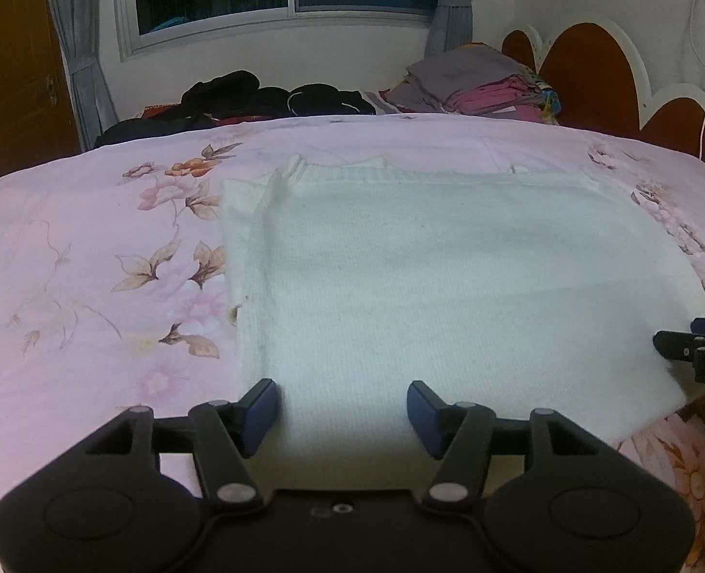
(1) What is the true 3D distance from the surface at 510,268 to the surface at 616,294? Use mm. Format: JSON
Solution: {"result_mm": 89}
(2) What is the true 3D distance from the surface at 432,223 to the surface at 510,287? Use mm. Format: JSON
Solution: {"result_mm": 76}
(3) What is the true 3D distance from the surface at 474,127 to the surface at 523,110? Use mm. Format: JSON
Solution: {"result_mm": 1007}
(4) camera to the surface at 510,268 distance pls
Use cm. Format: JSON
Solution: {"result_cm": 22.4}
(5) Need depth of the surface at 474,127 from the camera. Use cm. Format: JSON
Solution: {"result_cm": 44.4}
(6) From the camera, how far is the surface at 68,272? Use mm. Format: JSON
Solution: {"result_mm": 218}
